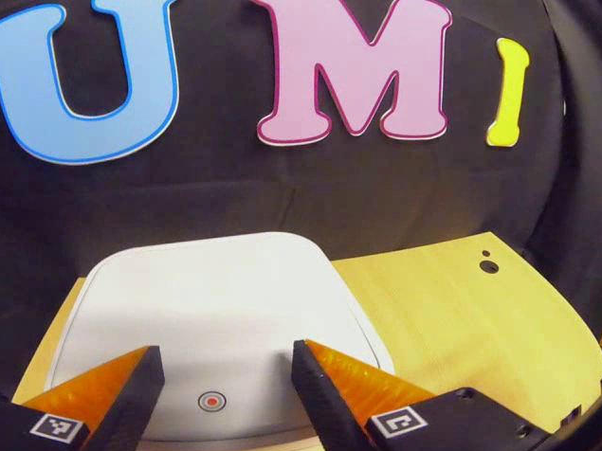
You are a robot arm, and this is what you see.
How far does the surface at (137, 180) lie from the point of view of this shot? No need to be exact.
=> 43 cm.
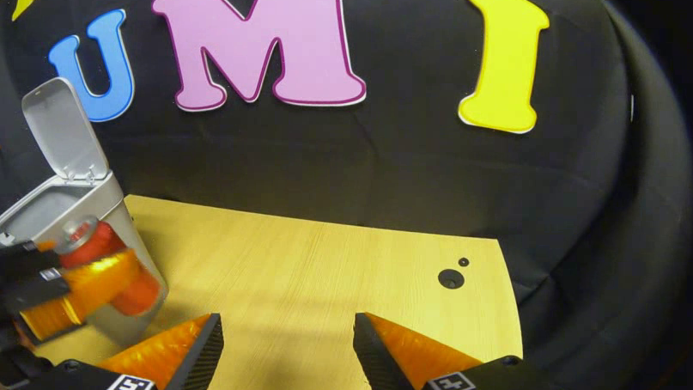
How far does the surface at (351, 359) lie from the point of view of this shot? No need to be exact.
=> 34 cm.
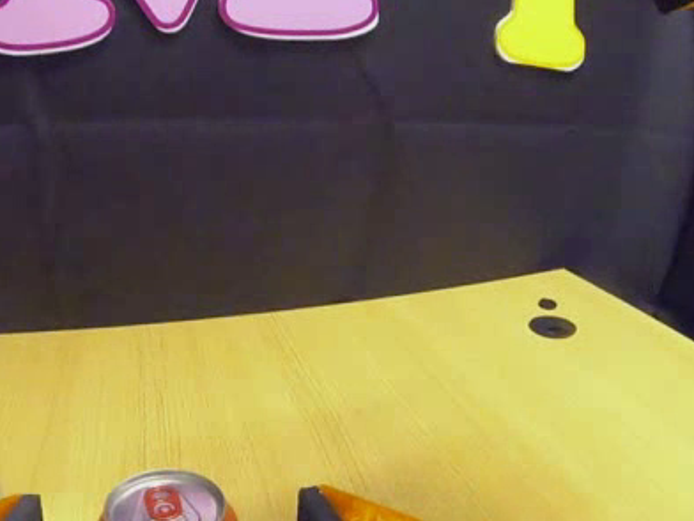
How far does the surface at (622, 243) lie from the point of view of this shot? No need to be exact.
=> 84 cm.
